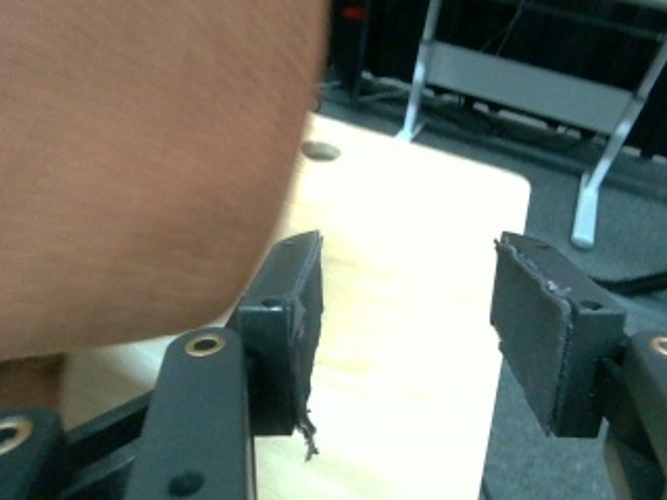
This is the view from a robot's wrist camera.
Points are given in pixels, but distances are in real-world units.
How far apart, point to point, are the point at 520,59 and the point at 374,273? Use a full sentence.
Going straight from the point at 520,59 to the point at 374,273 covers 180.1 centimeters.

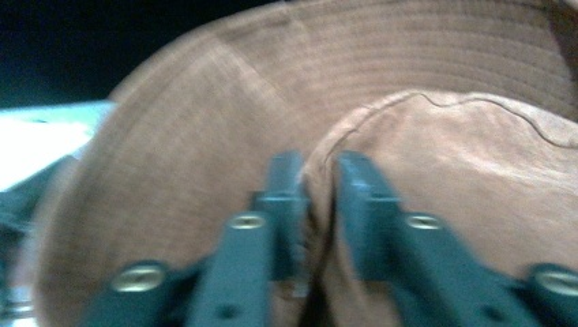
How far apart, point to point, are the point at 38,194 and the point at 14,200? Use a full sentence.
Going straight from the point at 38,194 to the point at 14,200 covers 1.4 centimeters.

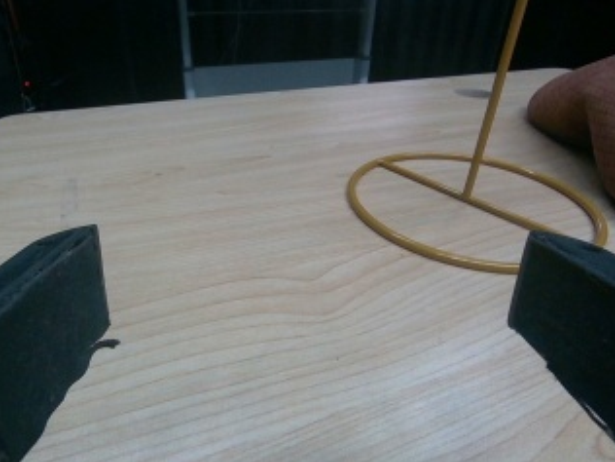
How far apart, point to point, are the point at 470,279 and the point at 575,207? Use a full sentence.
Going straight from the point at 470,279 to the point at 575,207 covers 12.6 centimeters.

